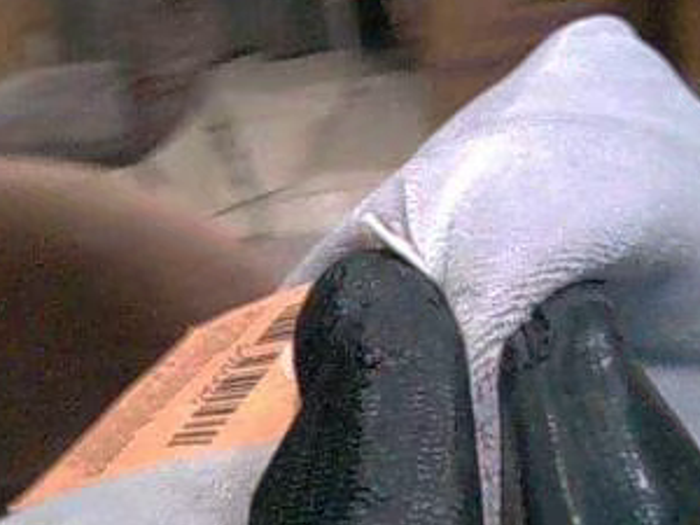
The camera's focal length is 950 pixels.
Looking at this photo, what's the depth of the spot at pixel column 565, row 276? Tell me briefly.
Approximately 8.7 centimeters.

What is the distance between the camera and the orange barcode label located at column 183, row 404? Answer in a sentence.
The camera is 14.0 centimeters from the orange barcode label located at column 183, row 404.

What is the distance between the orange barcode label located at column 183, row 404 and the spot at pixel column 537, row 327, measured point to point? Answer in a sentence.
It's about 7.4 centimeters.

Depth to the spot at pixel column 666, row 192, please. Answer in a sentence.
That's 10.4 centimeters.

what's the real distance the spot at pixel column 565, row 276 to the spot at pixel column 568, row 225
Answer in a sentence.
I get 0.7 centimeters.

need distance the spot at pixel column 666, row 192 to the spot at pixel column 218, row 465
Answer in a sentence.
It comes to 6.5 centimeters.

